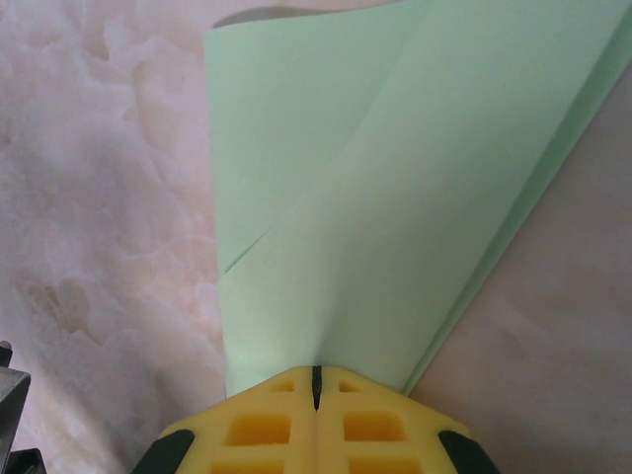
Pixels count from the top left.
How much farther from the camera is pixel (x=188, y=240) than pixel (x=465, y=132)?
1) 7.0 cm
2) 4.7 cm
2
From this vantage point, how far off is pixel (x=461, y=111)?
1) 6.4 cm
2) 11.6 cm
1
Is it pixel (x=553, y=236) or pixel (x=20, y=382) that's closer to the camera?
1) pixel (x=553, y=236)
2) pixel (x=20, y=382)
1
How far are pixel (x=246, y=36) and pixel (x=465, y=132) from each other?
1) 3.5 cm
2) 5.2 cm
2
How far from the camera would you say pixel (x=246, y=36) is?
1) 8.5 cm
2) 5.6 cm
3) 3.8 cm
4) 2.5 cm
1
What's the distance to pixel (x=140, y=349) from the camera position?
1) 19.8 cm
2) 14.1 cm
2
How far does pixel (x=20, y=382) sit from pixel (x=140, y=349)?
1) 2.0 cm
2) 4.4 cm
3) 3.0 cm
2
